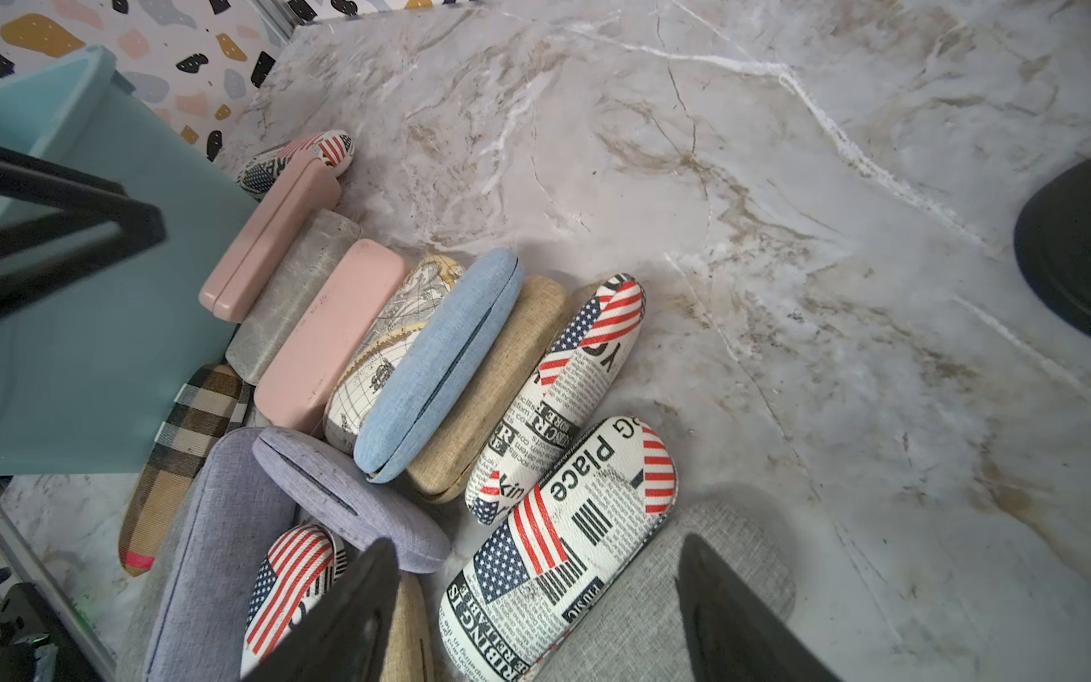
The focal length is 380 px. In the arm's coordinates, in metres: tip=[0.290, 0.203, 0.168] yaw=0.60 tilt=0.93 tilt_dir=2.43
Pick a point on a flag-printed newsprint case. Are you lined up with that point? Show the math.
Flag-printed newsprint case: pixel (562, 545)
Where the gripper would land if lowered straight down: (613, 541)
Gap right in the image ~ -0.027 m
Gap up in the image ~ -0.004 m
Image right, in the arm's axes = (cos(yaw), sin(yaw)) = (cos(0.60), sin(0.60)) = (0.825, 0.565)
Image up, in the arm's axes = (-sin(yaw), cos(yaw)) = (-0.565, 0.825)
Move = gap right * image right + gap up * image up = -0.027 * (0.825, 0.565) + (-0.004) * (-0.565, 0.825) = (-0.020, -0.019) m
Target = tip + move = (0.290, 0.203) + (-0.020, -0.019) = (0.270, 0.184) m
Distance to move = sqrt((-0.020)**2 + (-0.019)**2) = 0.028 m
Lined up (within 0.02 m)? 0.028 >= 0.02, so no
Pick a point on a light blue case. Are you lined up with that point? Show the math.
Light blue case: pixel (452, 344)
Where the gripper would land if lowered straight down: (613, 541)
Gap right in the image ~ -0.083 m
Gap up in the image ~ 0.098 m
Image right, in the arm's axes = (cos(yaw), sin(yaw)) = (cos(0.60), sin(0.60)) = (0.825, 0.565)
Image up, in the arm's axes = (-sin(yaw), cos(yaw)) = (-0.565, 0.825)
Move = gap right * image right + gap up * image up = -0.083 * (0.825, 0.565) + 0.098 * (-0.565, 0.825) = (-0.124, 0.034) m
Target = tip + move = (0.290, 0.203) + (-0.124, 0.034) = (0.166, 0.237) m
Distance to move = sqrt((-0.124)**2 + 0.034**2) = 0.129 m
Lined up (within 0.02 m)? 0.129 >= 0.02, so no
